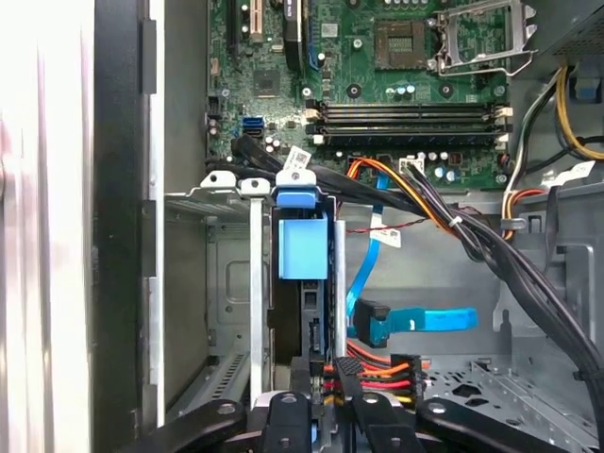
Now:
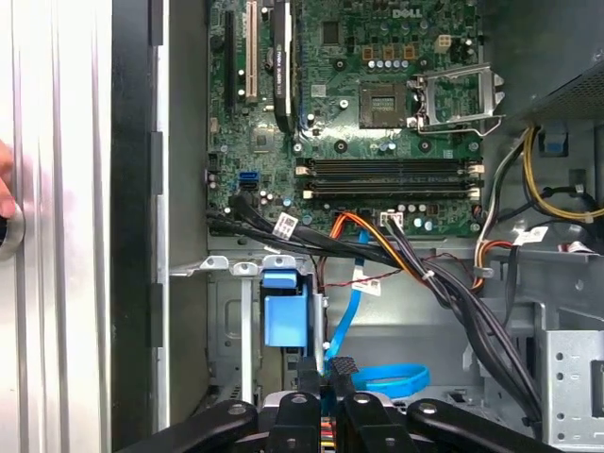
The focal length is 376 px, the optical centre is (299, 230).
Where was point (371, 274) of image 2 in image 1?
[390, 223]
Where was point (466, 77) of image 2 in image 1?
[491, 15]
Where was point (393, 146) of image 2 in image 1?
[411, 89]
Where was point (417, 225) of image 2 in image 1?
[438, 175]
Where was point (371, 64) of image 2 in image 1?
[387, 1]
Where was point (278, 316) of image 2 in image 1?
[295, 243]
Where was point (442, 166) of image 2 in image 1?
[465, 111]
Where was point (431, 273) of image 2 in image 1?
[459, 219]
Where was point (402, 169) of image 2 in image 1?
[421, 114]
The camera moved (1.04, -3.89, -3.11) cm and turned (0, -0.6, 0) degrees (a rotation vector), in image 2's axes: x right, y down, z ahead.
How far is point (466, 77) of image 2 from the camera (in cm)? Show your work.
Match in image 1: (491, 15)
Lens distortion: small
With the camera's turn undone = (491, 15) rotated by (0, 0.6, 0) degrees = (496, 14)
Disparity in y = 14 − 77 = -63 px
Pixels from centre = 14 − 230 = -216 px
Depth = (focal length × move down − pixels from centre × move ahead) ÷ disparity = (376 × (-3.89) − (-216) × (-3.11)) ÷ (-63) = (-1462.64 − 671.76) ÷ (-63) = -2134.4 ÷ (-63) = 33.9 cm
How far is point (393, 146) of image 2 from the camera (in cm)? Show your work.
Match in image 1: (411, 89)
Lens distortion: small
With the camera's turn undone = (411, 89) rotated by (0, 0.6, 0) degrees = (415, 89)
Disparity in y = 89 − 146 = -57 px
Pixels from centre = 89 − 230 = -141 px
Depth = (focal length × move down − pixels from centre × move ahead) ÷ disparity = (376 × (-3.89) − (-141) × (-3.11)) ÷ (-57) = (-1462.64 − 438.51) ÷ (-57) = -1901.15 ÷ (-57) = 33.4 cm
